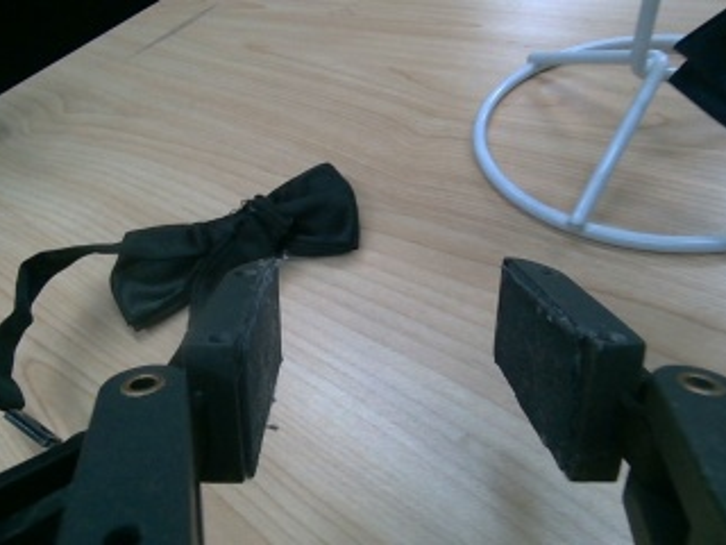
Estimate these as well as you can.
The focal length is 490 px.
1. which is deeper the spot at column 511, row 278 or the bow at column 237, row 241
the bow at column 237, row 241
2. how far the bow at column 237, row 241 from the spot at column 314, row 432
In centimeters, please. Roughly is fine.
about 7cm
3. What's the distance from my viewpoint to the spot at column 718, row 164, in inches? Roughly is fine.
about 7in
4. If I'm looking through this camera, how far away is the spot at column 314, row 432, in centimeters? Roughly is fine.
about 14cm
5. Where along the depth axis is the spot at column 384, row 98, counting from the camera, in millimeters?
about 254mm
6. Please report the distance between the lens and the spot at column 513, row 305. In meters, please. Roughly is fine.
about 0.10m
